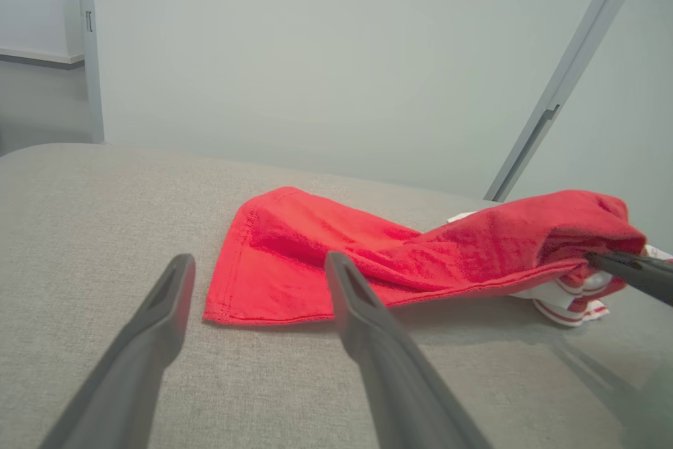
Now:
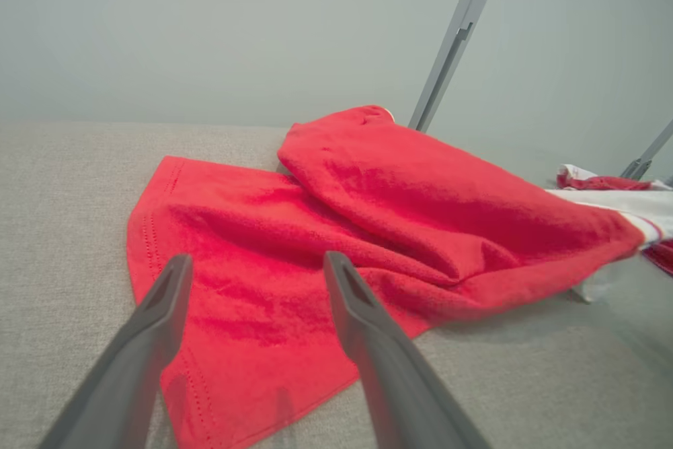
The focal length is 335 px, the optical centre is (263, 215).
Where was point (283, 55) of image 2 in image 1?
[375, 119]
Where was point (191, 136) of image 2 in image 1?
[304, 180]
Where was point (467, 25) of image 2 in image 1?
[554, 106]
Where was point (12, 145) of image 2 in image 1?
[177, 170]
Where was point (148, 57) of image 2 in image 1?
[261, 111]
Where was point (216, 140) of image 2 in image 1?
[325, 185]
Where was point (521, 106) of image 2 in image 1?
[607, 186]
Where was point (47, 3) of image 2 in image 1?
[193, 63]
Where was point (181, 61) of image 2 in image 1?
[287, 116]
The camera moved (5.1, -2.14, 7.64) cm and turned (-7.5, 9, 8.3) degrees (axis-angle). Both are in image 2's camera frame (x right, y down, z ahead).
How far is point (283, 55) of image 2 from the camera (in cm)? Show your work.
In image 1: (375, 119)
Lens distortion: small
With the camera's turn undone = (375, 119) rotated by (7.5, -9, -8.3) degrees = (305, 62)
Parallax in x = 305 − 283 = 22 px
Pixels from centre = 305 − 263 = 42 px
Depth = (focal length × move right − pixels from centre × move ahead) ÷ parallax = (335 × 5.1 − 42 × 7.64) ÷ 22 = (1708.5 − 320.88) ÷ 22 = 1387.62 ÷ 22 = 63.1 cm
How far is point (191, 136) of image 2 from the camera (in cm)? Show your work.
In image 1: (304, 180)
Lens distortion: small
With the camera's turn undone = (304, 180) rotated by (7.5, -9, -8.3) degrees = (243, 133)
Parallax in x = 243 − 191 = 52 px
Pixels from centre = 243 − 263 = -20 px
Depth = (focal length × move right − pixels from centre × move ahead) ÷ parallax = (335 × 5.1 − (-20) × 7.64) ÷ 52 = (1708.5 − (-152.8)) ÷ 52 = 1861.3 ÷ 52 = 35.8 cm
